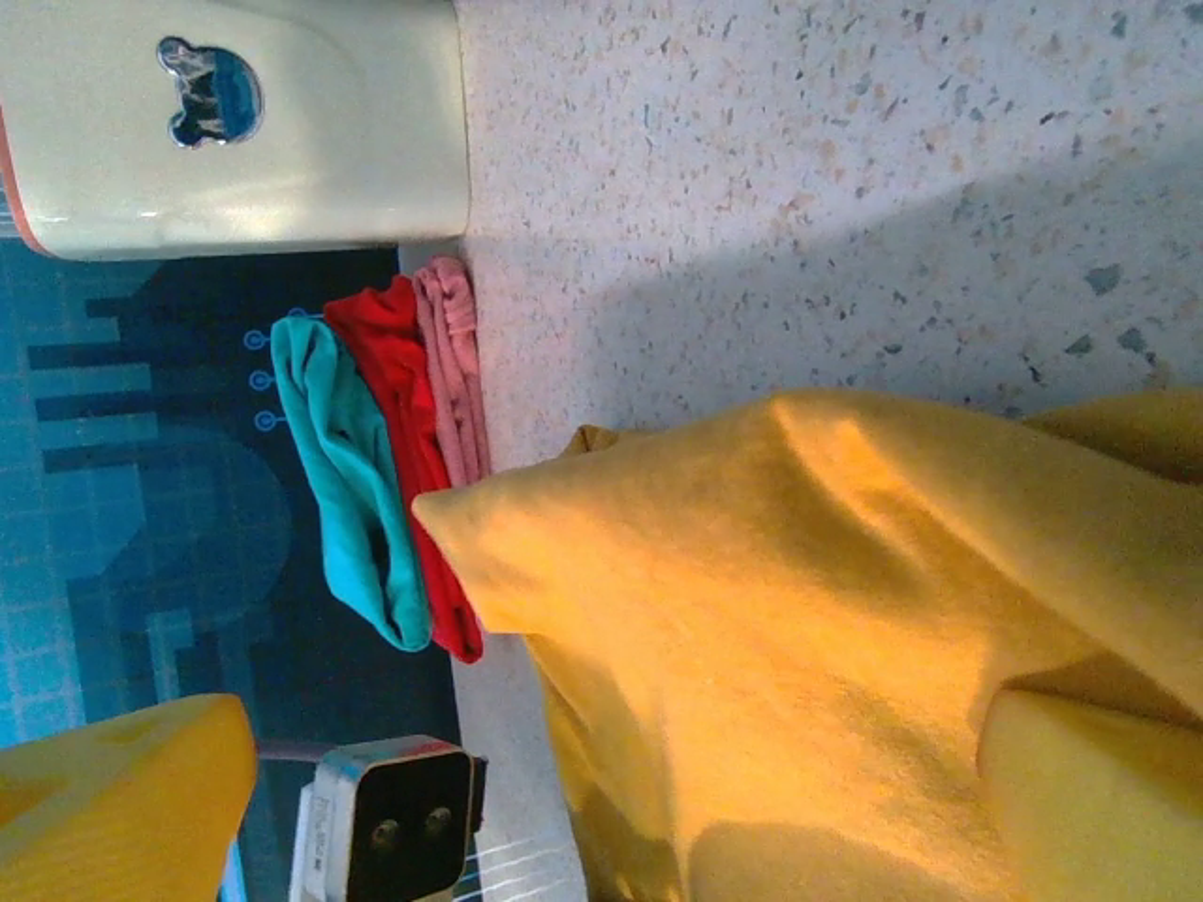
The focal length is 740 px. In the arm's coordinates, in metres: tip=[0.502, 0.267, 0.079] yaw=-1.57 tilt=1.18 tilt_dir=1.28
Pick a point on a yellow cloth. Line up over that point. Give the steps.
Yellow cloth: pixel (809, 621)
Spot straight below the gripper: (862, 671)
Offset right in the picture ~ -0.007 m
Offset up in the picture ~ 0.006 m
Picture right, in the arm's axes = (cos(yaw), sin(yaw)) = (cos(-1.57), sin(-1.57)) = (0.001, -1.000)
Picture up, in the arm's axes = (-sin(yaw), cos(yaw)) = (1.000, 0.001)
Move = offset right * picture right + offset up * picture up = -0.007 * (0.001, -1.000) + 0.006 * (1.000, 0.001) = (0.006, 0.007) m
New position = tip + move = (0.502, 0.267) + (0.006, 0.007) = (0.508, 0.274) m
Length of the move = sqrt(0.006**2 + 0.007**2) = 0.009 m
Already lined up (within 0.02 m)? 0.009 < 0.02, so yes
